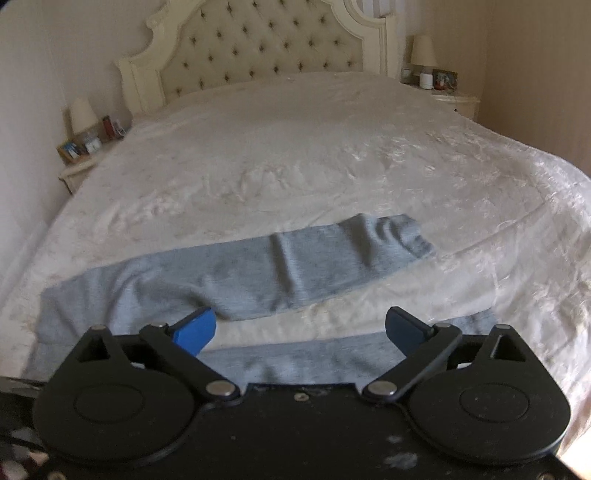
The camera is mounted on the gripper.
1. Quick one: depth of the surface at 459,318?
0.340 metres or so.
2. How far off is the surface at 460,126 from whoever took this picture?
Roughly 0.847 metres from the viewpoint.
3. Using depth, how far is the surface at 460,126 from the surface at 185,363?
About 1.127 metres, straight-line.
